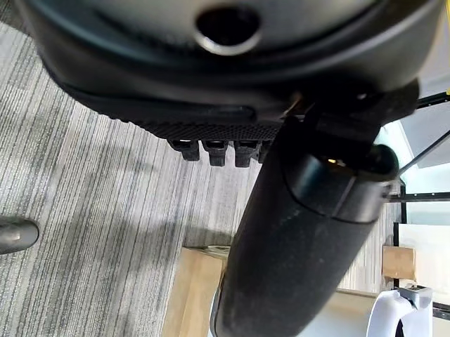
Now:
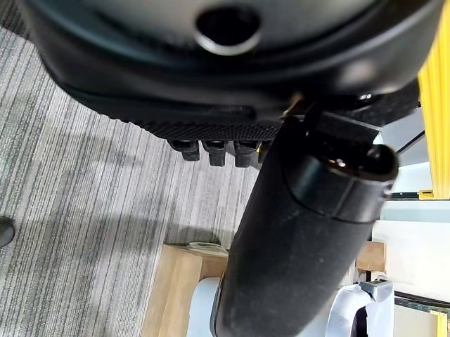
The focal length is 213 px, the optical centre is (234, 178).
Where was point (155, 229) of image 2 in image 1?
[174, 231]
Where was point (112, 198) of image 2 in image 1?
[132, 200]
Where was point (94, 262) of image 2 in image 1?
[115, 265]
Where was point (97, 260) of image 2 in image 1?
[117, 262]
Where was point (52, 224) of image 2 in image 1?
[75, 226]
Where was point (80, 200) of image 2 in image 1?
[102, 202]
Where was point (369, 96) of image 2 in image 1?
on the gripper
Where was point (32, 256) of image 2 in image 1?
[55, 258]
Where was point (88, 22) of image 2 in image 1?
on the gripper
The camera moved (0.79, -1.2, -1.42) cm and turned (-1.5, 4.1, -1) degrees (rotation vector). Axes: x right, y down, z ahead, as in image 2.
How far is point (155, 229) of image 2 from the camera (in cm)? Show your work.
Same point in image 1: (174, 231)
Lens distortion: small
Without the rotation = (174, 231) rotated by (1.5, -4.1, 1) degrees = (157, 225)
Shift in y = 225 - 229 = -4 px, too small to triangulate
Depth by eye ≈ 58.9 cm
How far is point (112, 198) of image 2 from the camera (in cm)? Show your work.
Same point in image 1: (132, 200)
Lens distortion: small
Without the rotation = (132, 200) rotated by (1.5, -4.1, 1) degrees = (112, 193)
Shift in y = 193 - 198 = -5 px, too small to triangulate
Depth by eye ≈ 52.2 cm
